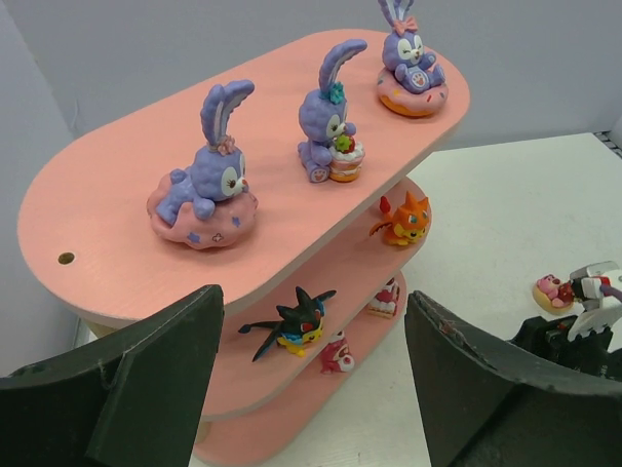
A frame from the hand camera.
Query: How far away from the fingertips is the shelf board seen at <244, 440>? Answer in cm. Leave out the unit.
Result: 39.5
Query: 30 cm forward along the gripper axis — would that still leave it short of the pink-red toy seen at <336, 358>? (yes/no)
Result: no
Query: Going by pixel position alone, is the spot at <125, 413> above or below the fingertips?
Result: below
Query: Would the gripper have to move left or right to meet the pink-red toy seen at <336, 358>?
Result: right
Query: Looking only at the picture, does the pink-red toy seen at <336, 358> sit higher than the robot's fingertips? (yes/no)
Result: no
